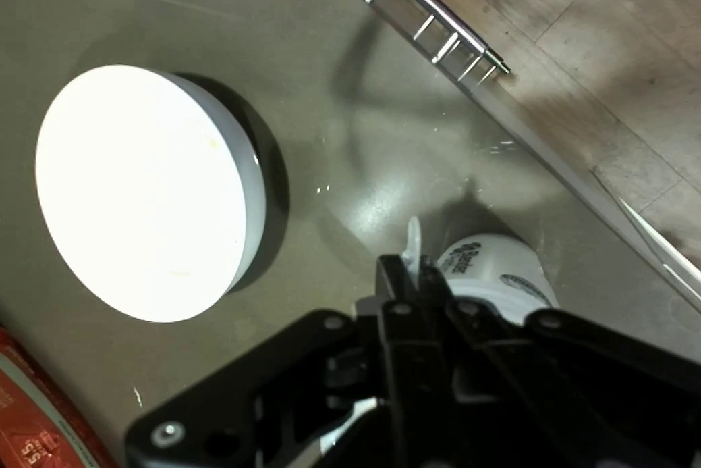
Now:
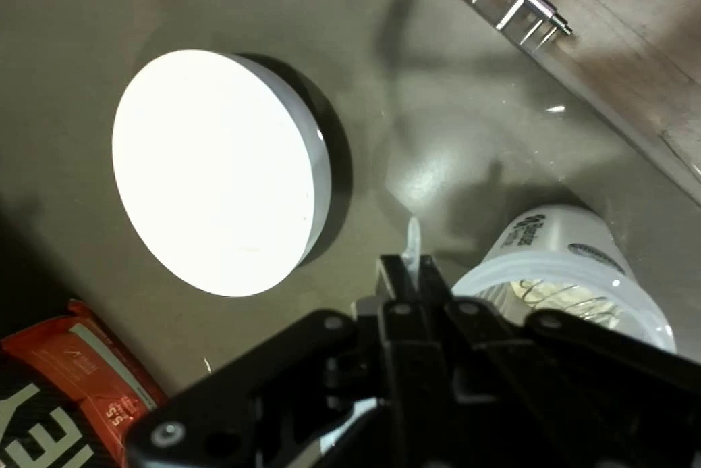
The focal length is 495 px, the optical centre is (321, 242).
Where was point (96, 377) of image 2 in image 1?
[13, 410]
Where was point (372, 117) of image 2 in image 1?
[311, 141]
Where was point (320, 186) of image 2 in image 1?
[254, 207]
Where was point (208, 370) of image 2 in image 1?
[139, 401]
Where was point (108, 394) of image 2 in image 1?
[26, 429]
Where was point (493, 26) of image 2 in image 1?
[429, 59]
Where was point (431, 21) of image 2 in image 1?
[368, 49]
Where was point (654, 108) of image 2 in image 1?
[586, 145]
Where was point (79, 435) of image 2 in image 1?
out of view
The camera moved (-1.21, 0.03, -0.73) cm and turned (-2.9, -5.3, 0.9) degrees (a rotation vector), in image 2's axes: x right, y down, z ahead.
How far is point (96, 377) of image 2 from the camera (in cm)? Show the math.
Same point in image 1: (13, 410)
Lens distortion: small
With the camera's turn undone = (13, 410) rotated by (2.9, 5.3, -0.9) degrees = (80, 379)
Shift in x = 80 - 96 = -16 px
Pixels from centre = 80 - 321 = -241 px
Depth = (focal length * move right - pixels from centre * move ahead) / shift = (495 * (-1.21) - (-241) * (-0.73)) / (-16) = (-598.95 - 175.93) / (-16) = -774.88 / (-16) = 48.4 cm
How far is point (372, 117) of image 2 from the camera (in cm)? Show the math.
Same point in image 1: (311, 141)
Lens distortion: small
With the camera's turn undone = (311, 141) rotated by (2.9, 5.3, -0.9) degrees = (355, 114)
Shift in x = 355 - 372 = -17 px
Pixels from centre = 355 - 321 = 34 px
Depth = (focal length * move right - pixels from centre * move ahead) / shift = (495 * (-1.21) - 34 * (-0.73)) / (-17) = (-598.95 - (-24.82)) / (-17) = -574.13 / (-17) = 33.8 cm
